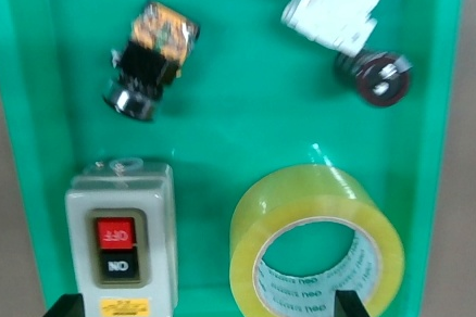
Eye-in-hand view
With the camera unmoved, the horizontal direction the switch box at (120, 202) must move in to be centred is right.
The tape, compared to the switch box at (120, 202), appears on the right side in the image.
In this shot, the vertical image direction of the tape with respect to the switch box at (120, 202) is down.
